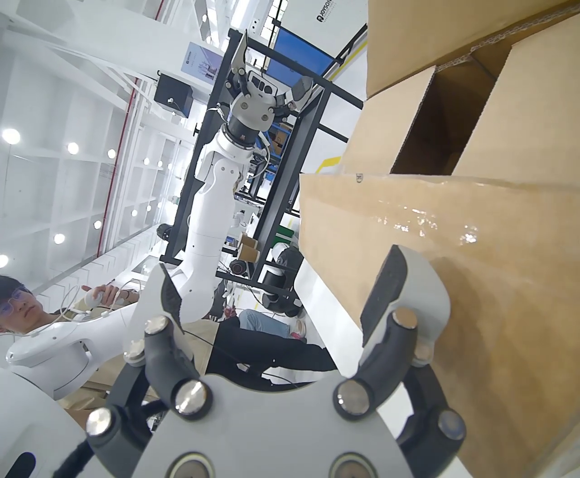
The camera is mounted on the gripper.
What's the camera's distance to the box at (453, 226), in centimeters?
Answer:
It's roughly 9.5 cm from the lens.
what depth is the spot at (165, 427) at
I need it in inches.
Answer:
2.1 in from the camera.
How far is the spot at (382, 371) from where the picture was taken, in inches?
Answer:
Roughly 2.5 in.
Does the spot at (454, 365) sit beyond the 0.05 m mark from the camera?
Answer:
Yep.
